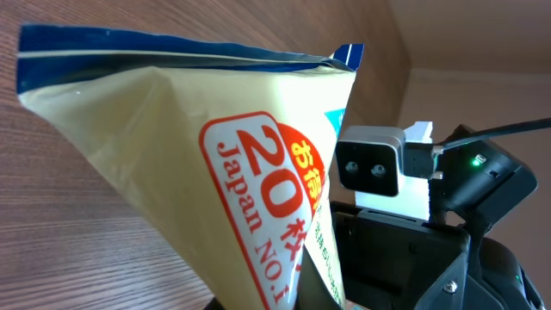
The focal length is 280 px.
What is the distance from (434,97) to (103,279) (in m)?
0.900

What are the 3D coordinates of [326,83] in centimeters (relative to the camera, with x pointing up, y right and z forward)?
(2.5, 1.8, 9.8)

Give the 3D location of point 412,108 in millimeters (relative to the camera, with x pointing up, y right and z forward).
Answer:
(147, 419, 852)

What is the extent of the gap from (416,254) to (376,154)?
60 mm

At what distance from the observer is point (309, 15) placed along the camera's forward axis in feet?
1.284

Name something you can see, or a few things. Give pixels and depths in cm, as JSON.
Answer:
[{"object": "shared snack bag", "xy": [173, 155], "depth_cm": 6.7}]

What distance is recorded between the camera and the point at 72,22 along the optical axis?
186 millimetres

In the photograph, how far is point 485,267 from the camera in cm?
21.4

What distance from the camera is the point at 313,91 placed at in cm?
9.1

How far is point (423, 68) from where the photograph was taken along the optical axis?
0.853 metres

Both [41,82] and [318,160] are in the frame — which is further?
[318,160]

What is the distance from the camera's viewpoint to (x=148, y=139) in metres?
0.068

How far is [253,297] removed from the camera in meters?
0.064

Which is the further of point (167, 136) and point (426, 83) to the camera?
point (426, 83)

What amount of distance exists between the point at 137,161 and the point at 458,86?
94.4 centimetres

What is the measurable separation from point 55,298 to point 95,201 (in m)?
0.081

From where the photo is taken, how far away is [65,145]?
0.655 ft

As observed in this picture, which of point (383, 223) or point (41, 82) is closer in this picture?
point (41, 82)
